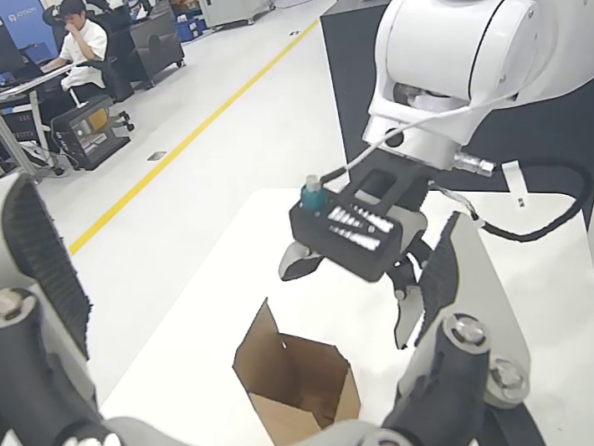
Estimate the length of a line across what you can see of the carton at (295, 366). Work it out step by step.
Physical size ≈ 10.4 cm
Edge pixels: (246, 392), (335, 346)
Size in pixels = √((335 - 246)² + (392 - 346)²) = 100 px
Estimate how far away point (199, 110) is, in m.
3.52
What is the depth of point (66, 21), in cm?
329.7
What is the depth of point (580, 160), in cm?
108.5
